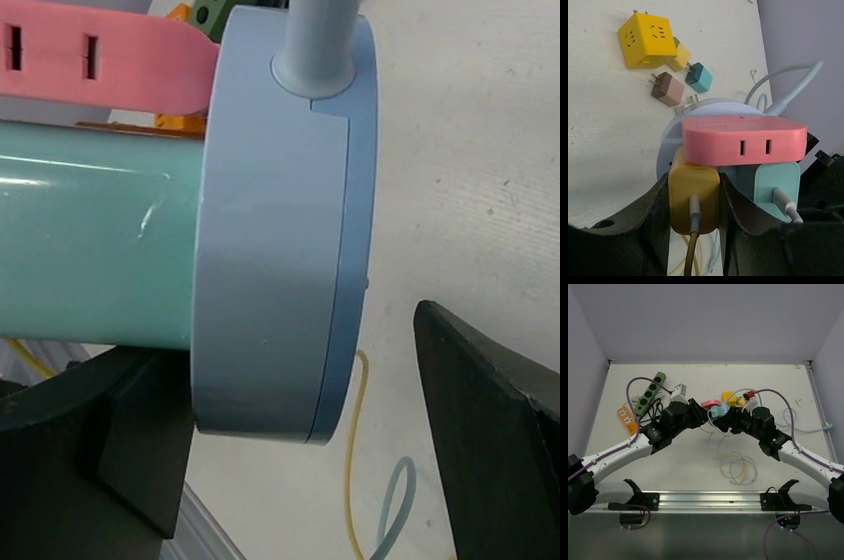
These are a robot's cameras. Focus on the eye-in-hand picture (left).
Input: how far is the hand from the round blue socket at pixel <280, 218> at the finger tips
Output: 2.8 in
